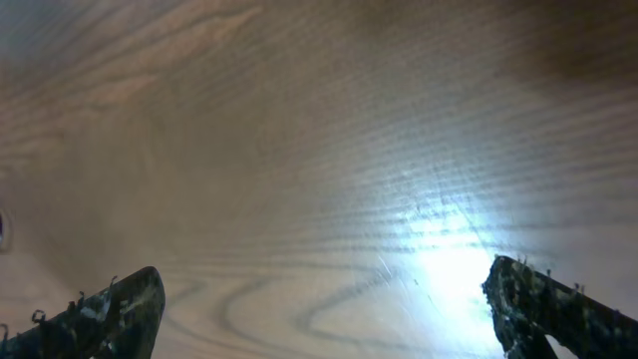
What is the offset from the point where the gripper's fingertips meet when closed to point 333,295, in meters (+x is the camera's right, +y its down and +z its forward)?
(0.013, 0.052, 0.144)

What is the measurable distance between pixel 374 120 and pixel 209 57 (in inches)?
4.77

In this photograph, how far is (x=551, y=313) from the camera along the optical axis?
6.7cm

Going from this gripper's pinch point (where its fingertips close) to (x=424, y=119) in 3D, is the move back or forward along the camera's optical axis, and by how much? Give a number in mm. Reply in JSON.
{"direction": "forward", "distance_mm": 75}

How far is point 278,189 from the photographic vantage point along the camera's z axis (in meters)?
0.229

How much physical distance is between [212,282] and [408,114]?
0.234 meters

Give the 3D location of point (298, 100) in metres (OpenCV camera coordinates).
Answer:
(-0.011, -0.048, 0.199)

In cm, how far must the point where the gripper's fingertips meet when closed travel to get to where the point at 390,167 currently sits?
11.0

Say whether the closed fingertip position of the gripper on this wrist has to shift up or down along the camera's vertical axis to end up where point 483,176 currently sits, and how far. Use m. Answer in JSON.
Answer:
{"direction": "up", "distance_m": 0.036}

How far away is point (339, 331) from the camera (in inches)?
9.78

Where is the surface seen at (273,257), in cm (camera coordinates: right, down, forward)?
(-3.3, 6.2, 25.3)

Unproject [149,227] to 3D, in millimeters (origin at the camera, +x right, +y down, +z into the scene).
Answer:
(-165, 49, 318)

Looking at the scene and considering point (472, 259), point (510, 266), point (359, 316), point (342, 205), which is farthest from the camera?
point (359, 316)

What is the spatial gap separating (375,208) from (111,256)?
1.087 ft

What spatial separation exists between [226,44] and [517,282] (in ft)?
0.665

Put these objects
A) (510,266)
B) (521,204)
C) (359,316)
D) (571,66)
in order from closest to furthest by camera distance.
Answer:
(510,266) → (571,66) → (521,204) → (359,316)

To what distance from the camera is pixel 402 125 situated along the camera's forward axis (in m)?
0.176

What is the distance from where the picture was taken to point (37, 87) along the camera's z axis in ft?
1.063

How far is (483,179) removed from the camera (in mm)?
166

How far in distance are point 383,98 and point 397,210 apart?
6.7cm

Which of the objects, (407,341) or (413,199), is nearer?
(413,199)

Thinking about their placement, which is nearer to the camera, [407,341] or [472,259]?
[472,259]

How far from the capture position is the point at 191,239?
293 millimetres

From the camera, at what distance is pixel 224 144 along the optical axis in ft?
0.778

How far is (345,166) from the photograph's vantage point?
0.654ft

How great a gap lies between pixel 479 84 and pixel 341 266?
143 mm

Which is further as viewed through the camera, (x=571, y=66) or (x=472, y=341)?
(x=472, y=341)
